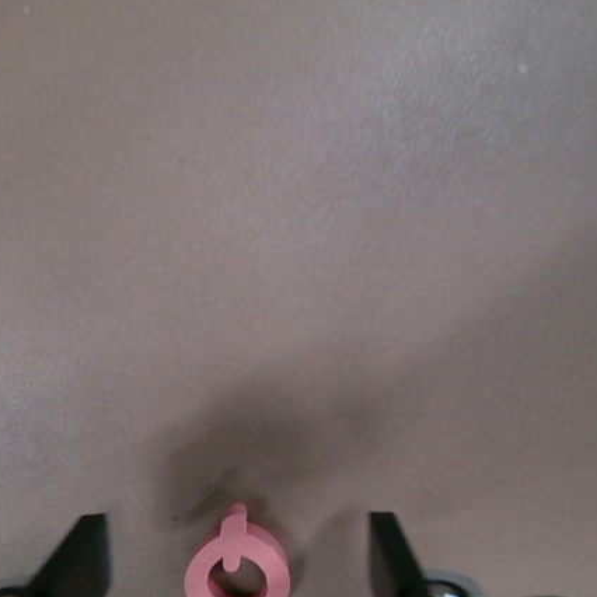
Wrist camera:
- What tool-frame translation puts the tip on the pink letter at (237, 583)?
- left 0.1 cm, down 2.3 cm and forward 0.9 cm
